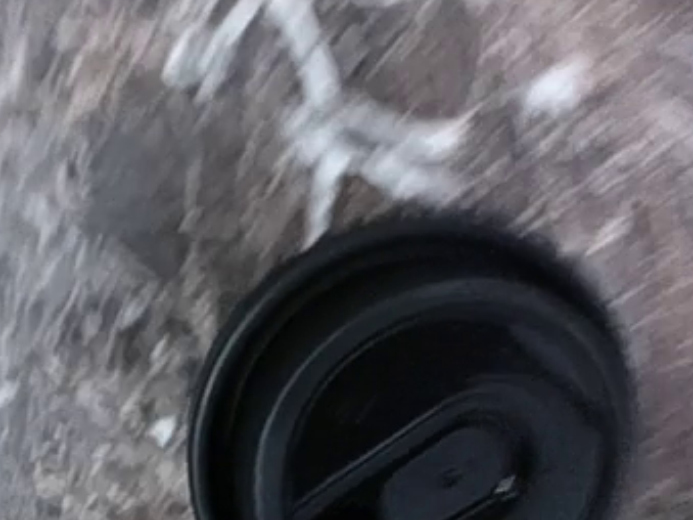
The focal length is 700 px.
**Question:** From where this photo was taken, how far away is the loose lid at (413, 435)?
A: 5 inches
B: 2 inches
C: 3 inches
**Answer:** A

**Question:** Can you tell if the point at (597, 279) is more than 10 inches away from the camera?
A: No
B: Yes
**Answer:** A

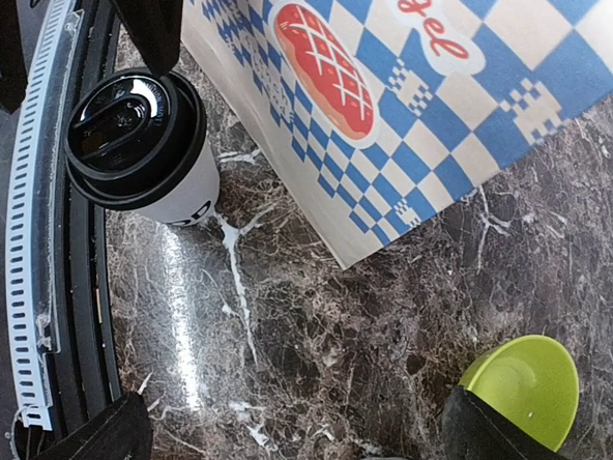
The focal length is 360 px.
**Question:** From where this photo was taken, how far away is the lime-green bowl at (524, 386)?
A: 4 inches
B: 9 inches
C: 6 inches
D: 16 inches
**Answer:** B

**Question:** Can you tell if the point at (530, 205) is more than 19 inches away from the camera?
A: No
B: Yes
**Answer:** A

